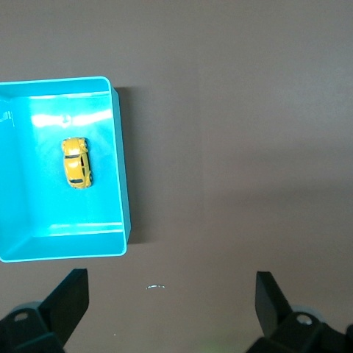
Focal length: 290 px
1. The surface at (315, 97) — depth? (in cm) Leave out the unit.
57.5
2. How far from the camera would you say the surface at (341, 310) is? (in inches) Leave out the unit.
25.7
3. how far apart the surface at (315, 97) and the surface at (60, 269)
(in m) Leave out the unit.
0.667
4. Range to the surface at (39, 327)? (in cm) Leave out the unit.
10.2
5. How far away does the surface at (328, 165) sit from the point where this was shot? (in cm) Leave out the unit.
59.7
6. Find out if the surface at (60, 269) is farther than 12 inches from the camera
Yes
